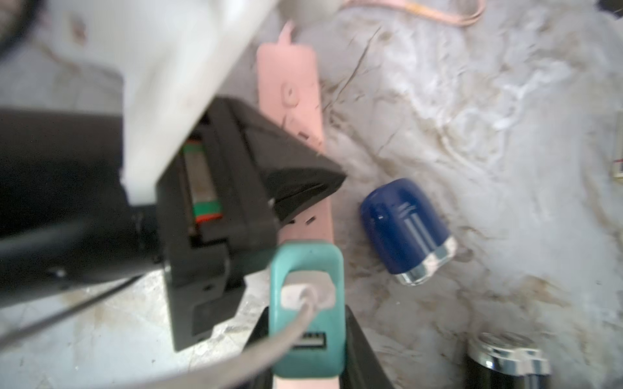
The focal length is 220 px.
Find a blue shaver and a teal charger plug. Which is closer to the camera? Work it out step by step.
Blue shaver: pixel (414, 242), depth ≈ 15.4 cm
Teal charger plug: pixel (316, 358), depth ≈ 6.8 cm
Compare the depths: 6.8 < 15.4
Closer: teal charger plug
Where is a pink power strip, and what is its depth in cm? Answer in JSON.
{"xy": [288, 89], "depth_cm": 15.5}
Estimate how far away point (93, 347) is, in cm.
14.0
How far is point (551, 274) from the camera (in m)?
0.211
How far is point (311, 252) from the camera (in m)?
0.077
